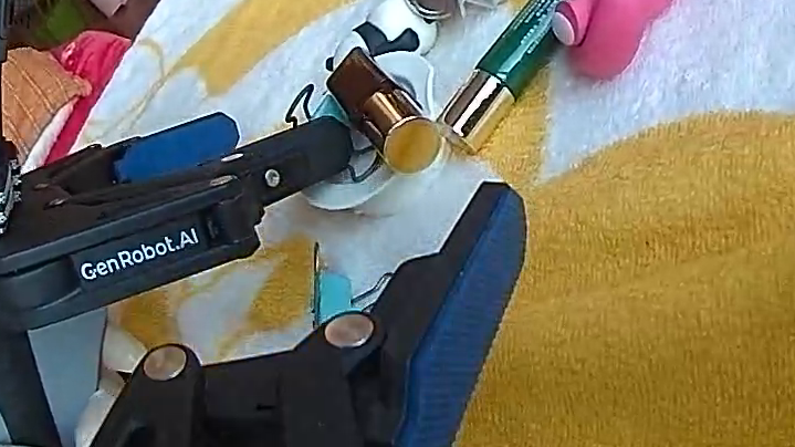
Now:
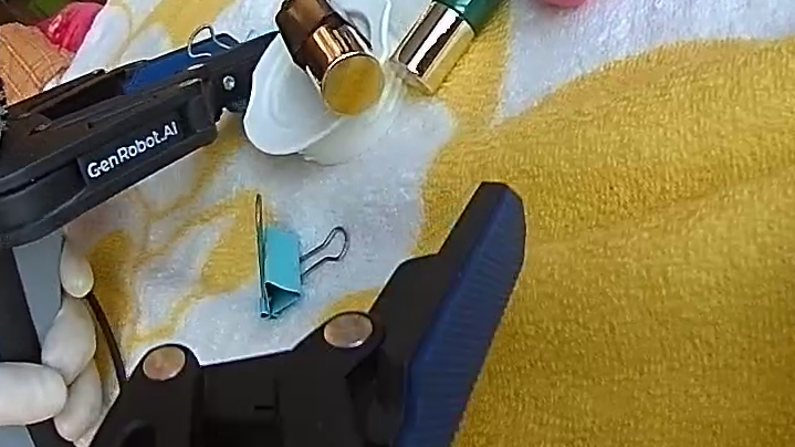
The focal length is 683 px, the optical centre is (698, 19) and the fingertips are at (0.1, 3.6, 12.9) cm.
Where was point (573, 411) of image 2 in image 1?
[613, 436]
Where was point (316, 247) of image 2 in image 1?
[367, 291]
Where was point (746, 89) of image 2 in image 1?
[768, 157]
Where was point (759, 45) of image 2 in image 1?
[779, 119]
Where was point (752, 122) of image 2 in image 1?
[773, 186]
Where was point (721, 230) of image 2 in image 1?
[748, 280]
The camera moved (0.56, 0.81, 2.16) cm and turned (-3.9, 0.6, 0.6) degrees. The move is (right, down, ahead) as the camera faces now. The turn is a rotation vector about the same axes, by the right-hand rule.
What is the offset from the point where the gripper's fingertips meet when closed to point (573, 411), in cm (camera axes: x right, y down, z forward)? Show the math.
In image 1: (613, 436)
Lens distortion: too large to triangulate
Estimated depth ≈ 12.5 cm
Right of the camera ≈ -2.6 cm
Down from the camera ≈ 8.2 cm
From the fingertips = (right, down, depth) - fingertips = (-2.6, 8.2, 12.5) - (0.1, 3.6, 12.9) = (-2.7, 4.6, -0.4) cm
Between the fingers? no
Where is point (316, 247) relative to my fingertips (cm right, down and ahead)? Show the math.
In image 1: (367, 291)
Lens distortion: too large to triangulate
Estimated depth ≈ 17.1 cm
Right of the camera ≈ -11.3 cm
Down from the camera ≈ 6.8 cm
From the fingertips = (right, down, depth) - fingertips = (-11.3, 6.8, 17.1) - (0.1, 3.6, 12.9) = (-11.4, 3.2, 4.2) cm
Between the fingers? no
